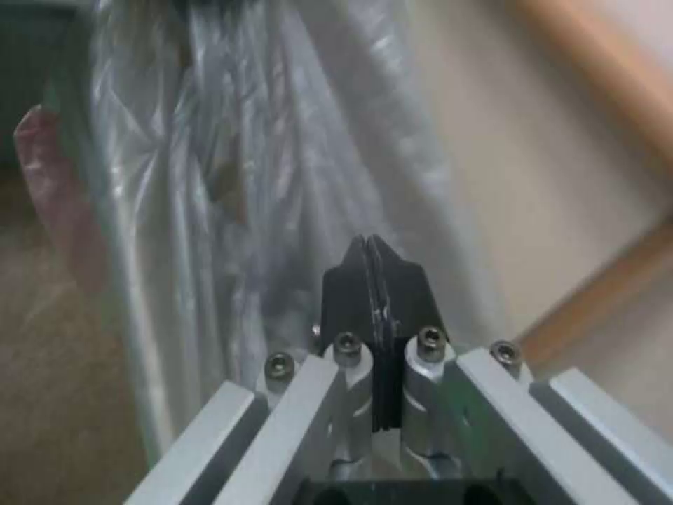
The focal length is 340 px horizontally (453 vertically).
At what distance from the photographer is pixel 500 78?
28.4 centimetres

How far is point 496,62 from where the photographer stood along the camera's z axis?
0.285 meters

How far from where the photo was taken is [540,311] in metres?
0.271

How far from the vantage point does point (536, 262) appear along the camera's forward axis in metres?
0.271

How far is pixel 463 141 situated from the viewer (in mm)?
318

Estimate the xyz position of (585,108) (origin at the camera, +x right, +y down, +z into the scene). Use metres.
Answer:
(0.172, -0.074, 0.235)

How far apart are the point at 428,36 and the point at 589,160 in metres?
0.178

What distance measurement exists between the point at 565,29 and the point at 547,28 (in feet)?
0.049

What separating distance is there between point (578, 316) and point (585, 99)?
116 mm

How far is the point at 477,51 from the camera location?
0.984 feet

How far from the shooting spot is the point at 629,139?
0.216 metres

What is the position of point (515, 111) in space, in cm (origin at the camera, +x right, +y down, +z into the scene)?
(14.5, -8.5, 27.6)

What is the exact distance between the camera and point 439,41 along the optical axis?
1.089ft

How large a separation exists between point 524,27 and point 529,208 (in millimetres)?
106

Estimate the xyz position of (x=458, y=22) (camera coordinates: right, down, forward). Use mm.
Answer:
(111, -158, 313)

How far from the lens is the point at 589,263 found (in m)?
0.240

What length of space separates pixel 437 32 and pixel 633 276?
228 millimetres

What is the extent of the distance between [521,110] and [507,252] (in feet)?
0.286
